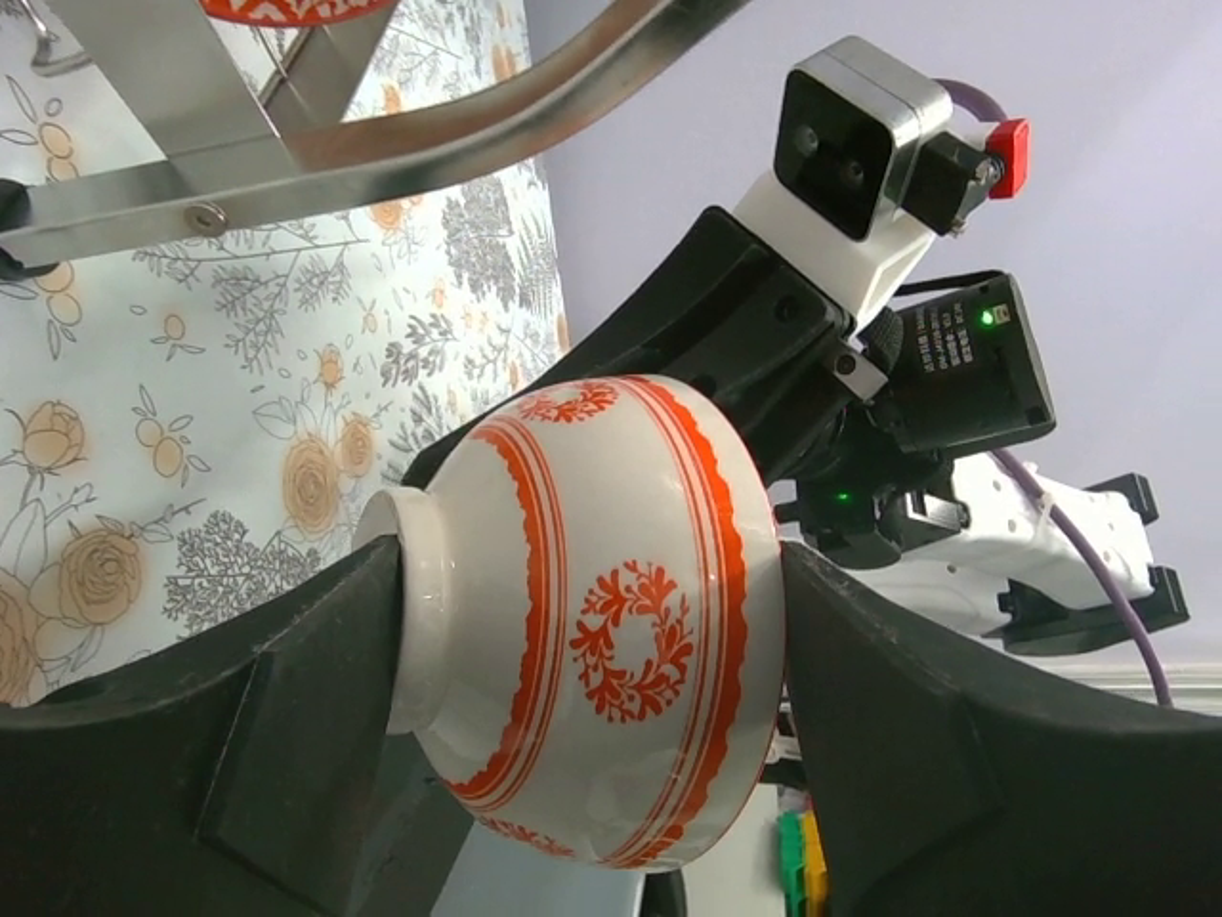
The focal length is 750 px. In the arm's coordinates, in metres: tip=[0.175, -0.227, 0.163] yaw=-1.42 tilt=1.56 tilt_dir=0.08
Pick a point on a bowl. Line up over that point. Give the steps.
Bowl: pixel (594, 652)
Where the gripper would land: left of the picture
Gap right in the picture ~ -0.009 m (measured in the arm's xy plane; from this camera angle, the point appears right of the landing spot)
Gap up in the picture ~ -0.024 m
Picture right, in the arm's axes = (cos(yaw), sin(yaw)) = (cos(-1.42), sin(-1.42)) = (0.150, -0.989)
Picture up, in the arm's axes = (-sin(yaw), cos(yaw)) = (0.989, 0.150)
Move = gap right * picture right + gap up * picture up = -0.009 * (0.150, -0.989) + (-0.024) * (0.989, 0.150) = (-0.025, 0.005) m
New position = tip + move = (0.175, -0.227) + (-0.025, 0.005) = (0.150, -0.222) m
Distance to move = sqrt((-0.025)**2 + 0.005**2) = 0.025 m
Lined up before moving (within 0.02 m)? 0.025 >= 0.02, so no
